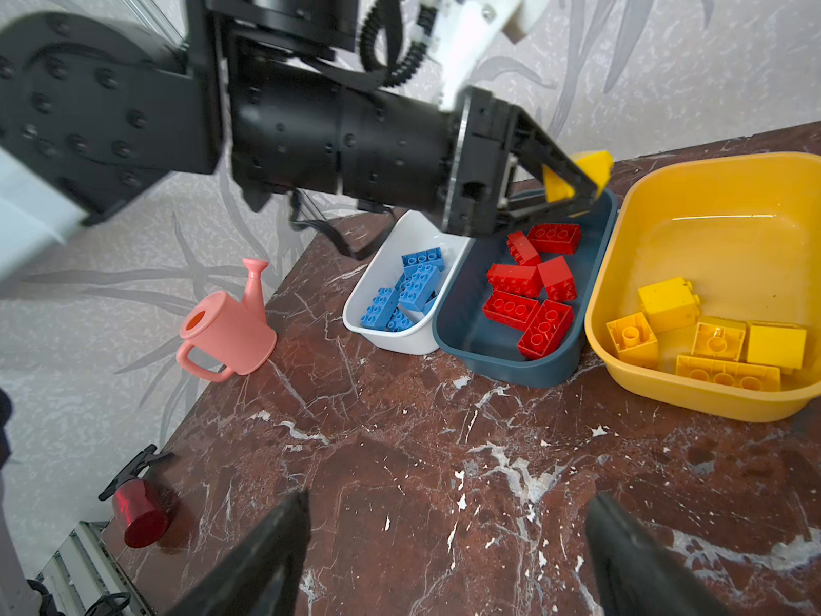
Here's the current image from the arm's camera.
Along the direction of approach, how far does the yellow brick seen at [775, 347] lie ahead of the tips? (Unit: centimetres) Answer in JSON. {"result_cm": 17.0}
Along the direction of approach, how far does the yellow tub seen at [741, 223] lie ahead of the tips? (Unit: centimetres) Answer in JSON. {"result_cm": 30.5}
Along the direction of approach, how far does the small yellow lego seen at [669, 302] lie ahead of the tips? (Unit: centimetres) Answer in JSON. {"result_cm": 22.8}
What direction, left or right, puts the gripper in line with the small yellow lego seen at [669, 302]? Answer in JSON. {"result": "right"}
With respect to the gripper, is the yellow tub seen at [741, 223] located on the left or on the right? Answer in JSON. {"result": "right"}
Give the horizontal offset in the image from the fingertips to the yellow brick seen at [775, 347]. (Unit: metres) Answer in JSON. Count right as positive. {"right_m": 0.259}
